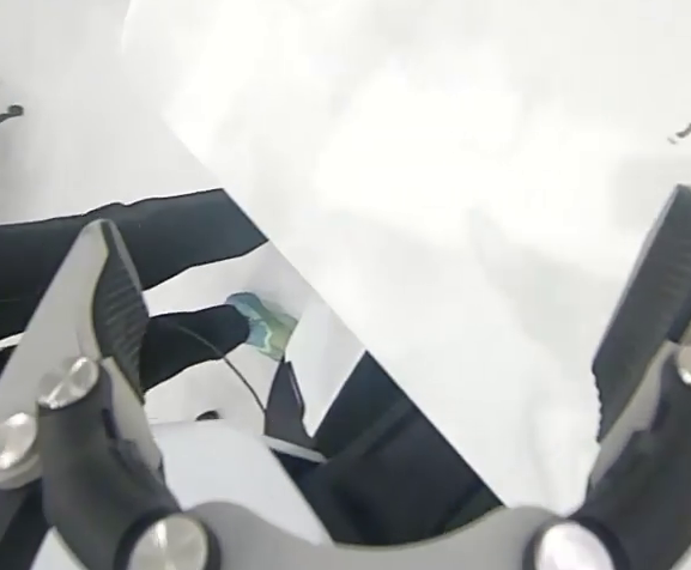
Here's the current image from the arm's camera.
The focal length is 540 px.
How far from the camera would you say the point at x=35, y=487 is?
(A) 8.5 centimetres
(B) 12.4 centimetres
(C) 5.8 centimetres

A

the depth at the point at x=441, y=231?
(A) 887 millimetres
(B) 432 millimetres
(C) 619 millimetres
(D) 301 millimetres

D

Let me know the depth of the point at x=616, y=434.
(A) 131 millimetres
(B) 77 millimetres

B

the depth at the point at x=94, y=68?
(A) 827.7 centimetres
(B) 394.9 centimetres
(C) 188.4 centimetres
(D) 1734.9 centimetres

C

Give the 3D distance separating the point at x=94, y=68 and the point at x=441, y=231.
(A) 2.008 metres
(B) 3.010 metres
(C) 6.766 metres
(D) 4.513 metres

A

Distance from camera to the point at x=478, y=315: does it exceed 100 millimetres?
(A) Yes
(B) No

A

